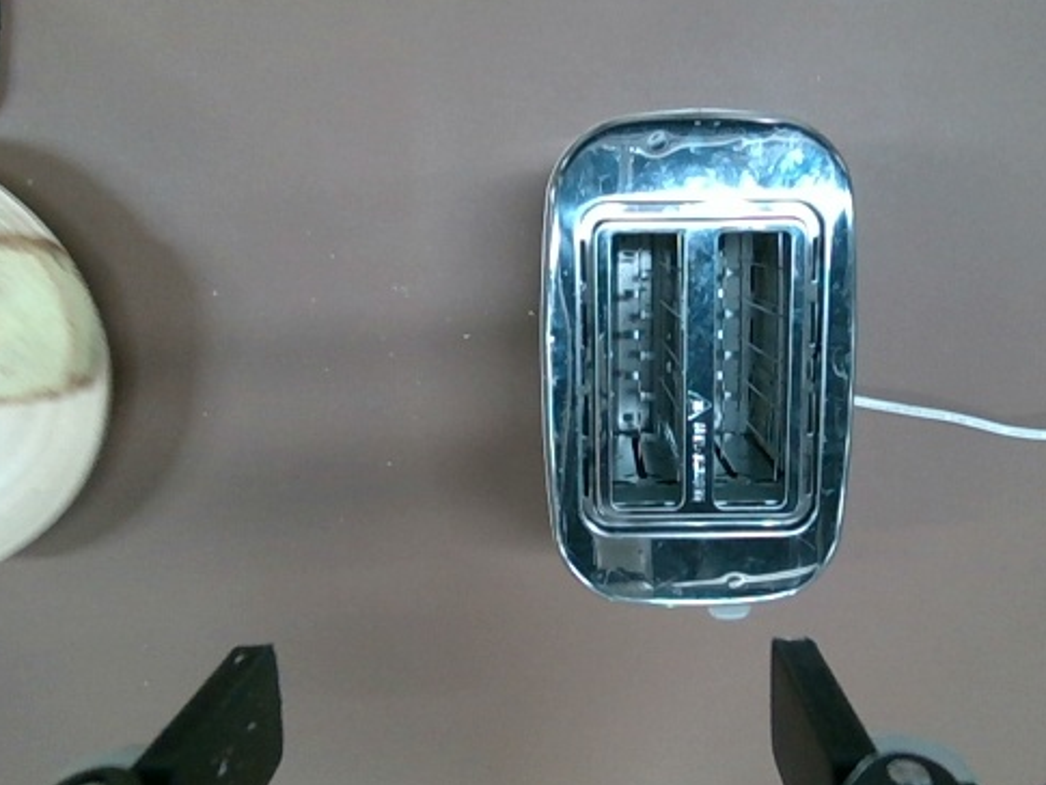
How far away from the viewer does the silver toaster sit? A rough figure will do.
~400mm
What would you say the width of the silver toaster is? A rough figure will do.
~152mm
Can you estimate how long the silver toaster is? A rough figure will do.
~243mm
